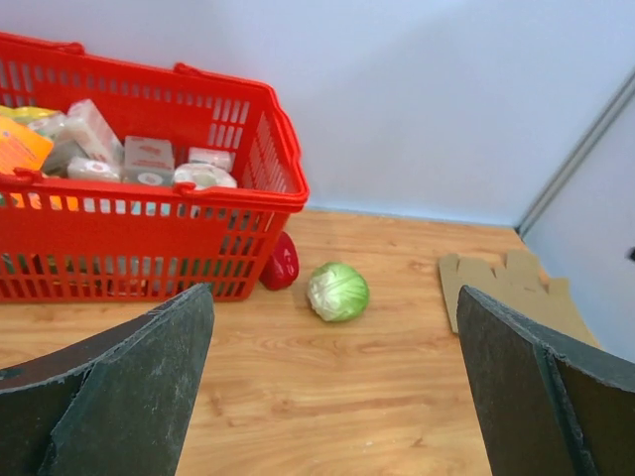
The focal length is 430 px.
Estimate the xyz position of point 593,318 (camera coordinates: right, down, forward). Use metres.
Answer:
(0.626, 0.183, 0.933)

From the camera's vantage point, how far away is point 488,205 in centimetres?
106.2

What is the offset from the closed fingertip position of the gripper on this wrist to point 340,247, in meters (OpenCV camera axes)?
(0.042, 0.000, 0.707)

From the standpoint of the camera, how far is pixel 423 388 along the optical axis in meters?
0.66

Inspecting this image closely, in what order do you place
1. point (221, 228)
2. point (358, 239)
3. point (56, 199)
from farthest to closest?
point (358, 239) → point (221, 228) → point (56, 199)

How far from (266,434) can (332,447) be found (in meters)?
0.09

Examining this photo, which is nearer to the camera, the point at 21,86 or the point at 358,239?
the point at 21,86

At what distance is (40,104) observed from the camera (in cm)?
66.1

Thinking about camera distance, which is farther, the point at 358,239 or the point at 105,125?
the point at 358,239

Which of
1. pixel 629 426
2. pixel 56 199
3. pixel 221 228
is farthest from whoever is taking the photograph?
pixel 221 228

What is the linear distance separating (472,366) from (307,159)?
0.76 m

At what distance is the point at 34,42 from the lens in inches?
24.12

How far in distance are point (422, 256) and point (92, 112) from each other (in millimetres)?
656

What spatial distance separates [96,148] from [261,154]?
0.24 m

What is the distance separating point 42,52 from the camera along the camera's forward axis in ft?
2.03

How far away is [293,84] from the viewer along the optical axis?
75.2cm

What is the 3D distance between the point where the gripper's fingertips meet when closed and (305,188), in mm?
400

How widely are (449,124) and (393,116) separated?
130mm

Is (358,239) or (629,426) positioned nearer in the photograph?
(629,426)

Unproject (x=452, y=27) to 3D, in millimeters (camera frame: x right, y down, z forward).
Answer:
(236, -367, 735)

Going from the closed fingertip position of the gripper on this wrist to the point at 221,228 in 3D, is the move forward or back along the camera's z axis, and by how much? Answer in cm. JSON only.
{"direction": "forward", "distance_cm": 39.6}

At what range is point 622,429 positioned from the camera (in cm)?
6.1

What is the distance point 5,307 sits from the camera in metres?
0.57

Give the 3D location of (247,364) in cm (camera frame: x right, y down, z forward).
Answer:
(-9.8, 17.9, 61.0)

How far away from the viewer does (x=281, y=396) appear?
0.59 metres

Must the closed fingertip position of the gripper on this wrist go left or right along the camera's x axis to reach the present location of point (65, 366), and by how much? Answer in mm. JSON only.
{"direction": "left", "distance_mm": 52}

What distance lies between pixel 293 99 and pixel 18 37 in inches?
15.92
